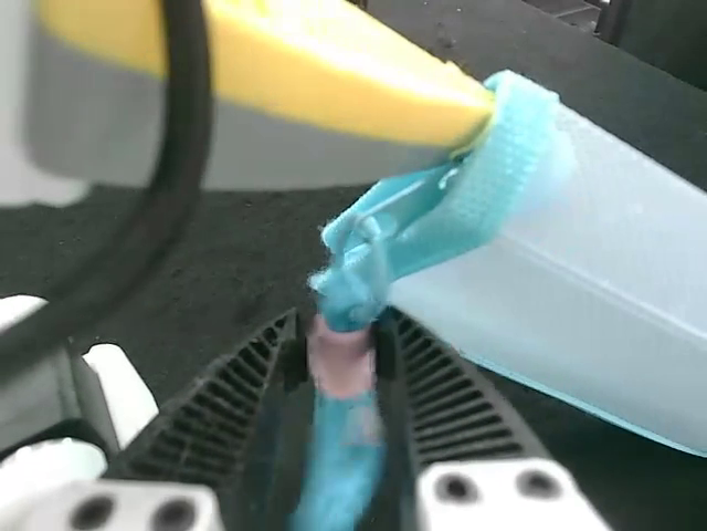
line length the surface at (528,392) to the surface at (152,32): 9 in
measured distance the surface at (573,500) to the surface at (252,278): 9 in
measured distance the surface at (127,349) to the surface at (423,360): 8 in
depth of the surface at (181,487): 3 in
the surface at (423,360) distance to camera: 4 in
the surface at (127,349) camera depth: 10 in
